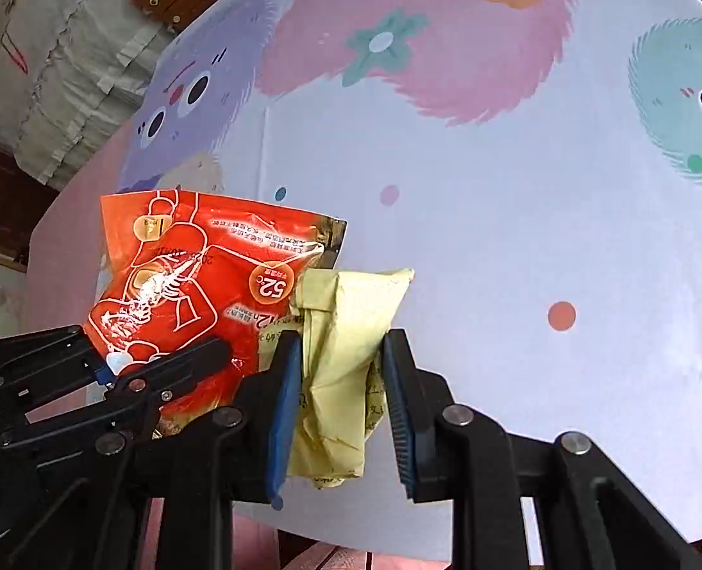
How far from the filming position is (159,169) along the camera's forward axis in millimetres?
418

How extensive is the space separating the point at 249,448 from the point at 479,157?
17.6cm

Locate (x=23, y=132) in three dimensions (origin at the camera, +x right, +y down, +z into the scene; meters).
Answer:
(-2.183, -0.926, 1.785)

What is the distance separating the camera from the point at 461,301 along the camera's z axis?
0.18 metres

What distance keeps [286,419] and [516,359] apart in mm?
112

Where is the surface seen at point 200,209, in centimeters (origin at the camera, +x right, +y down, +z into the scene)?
(-6.3, -3.1, 15.4)

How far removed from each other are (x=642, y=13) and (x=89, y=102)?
7.266 ft

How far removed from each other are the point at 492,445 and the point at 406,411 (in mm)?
22

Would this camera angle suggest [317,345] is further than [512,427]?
No

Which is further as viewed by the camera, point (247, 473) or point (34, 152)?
point (34, 152)

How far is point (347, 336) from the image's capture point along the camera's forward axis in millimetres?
118

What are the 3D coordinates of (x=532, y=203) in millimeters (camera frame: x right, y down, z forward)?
(86, -37, 170)

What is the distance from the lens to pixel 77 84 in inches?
56.98

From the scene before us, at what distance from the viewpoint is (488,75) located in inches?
7.70

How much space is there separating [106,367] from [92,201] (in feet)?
4.04

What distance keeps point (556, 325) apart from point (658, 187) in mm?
80

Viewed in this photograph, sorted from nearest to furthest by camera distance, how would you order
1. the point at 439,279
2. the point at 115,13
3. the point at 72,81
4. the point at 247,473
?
the point at 247,473
the point at 439,279
the point at 115,13
the point at 72,81

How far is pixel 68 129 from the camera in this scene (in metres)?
1.72

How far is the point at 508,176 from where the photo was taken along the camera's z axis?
0.588ft

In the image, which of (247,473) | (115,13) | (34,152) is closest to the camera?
(247,473)

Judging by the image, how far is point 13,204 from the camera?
2.31 metres

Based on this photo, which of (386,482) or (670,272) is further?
(386,482)

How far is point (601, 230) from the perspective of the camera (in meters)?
0.15
